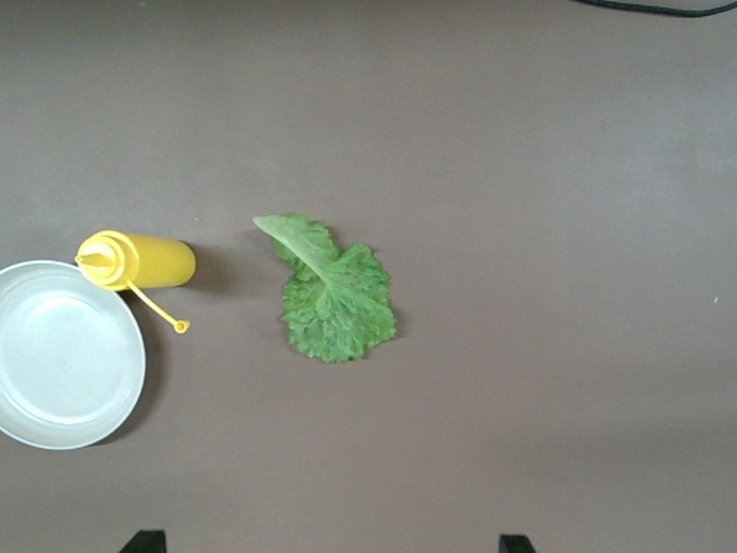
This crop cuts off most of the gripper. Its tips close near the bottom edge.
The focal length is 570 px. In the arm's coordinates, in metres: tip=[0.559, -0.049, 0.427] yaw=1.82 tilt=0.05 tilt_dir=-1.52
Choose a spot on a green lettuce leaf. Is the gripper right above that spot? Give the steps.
Green lettuce leaf: pixel (337, 316)
Where the gripper would land: (382, 355)
Offset right in the picture ≈ -0.044 m
Offset up in the picture ≈ 0.042 m
Picture right, in the arm's axes = (cos(yaw), sin(yaw)) = (cos(1.82), sin(1.82)) = (-0.247, 0.969)
Picture up, in the arm's axes = (-sin(yaw), cos(yaw)) = (-0.969, -0.247)
Move = offset right × picture right + offset up × picture up = -0.044 × (-0.247, 0.969) + 0.042 × (-0.969, -0.247) = (-0.030, -0.053) m
Target = tip + move = (0.559, -0.049) + (-0.030, -0.053) = (0.529, -0.102) m
Length of the move = √((-0.030)² + (-0.053)²) = 0.061 m
Lined up (within 0.02 m)? 0.061 ≥ 0.02, so no
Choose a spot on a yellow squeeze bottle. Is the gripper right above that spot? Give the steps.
Yellow squeeze bottle: pixel (116, 259)
Where the gripper would land: (382, 355)
Offset right in the picture ≈ -0.201 m
Offset up in the picture ≈ 0.095 m
Picture right, in the arm's axes = (cos(yaw), sin(yaw)) = (cos(1.82), sin(1.82)) = (-0.247, 0.969)
Picture up, in the arm's axes = (-sin(yaw), cos(yaw)) = (-0.969, -0.247)
Move = offset right × picture right + offset up × picture up = -0.201 × (-0.247, 0.969) + 0.095 × (-0.969, -0.247) = (-0.042, -0.218) m
Target = tip + move = (0.559, -0.049) + (-0.042, -0.218) = (0.517, -0.267) m
Length of the move = √((-0.042)² + (-0.218)²) = 0.222 m
Lined up (within 0.02 m)? 0.222 ≥ 0.02, so no
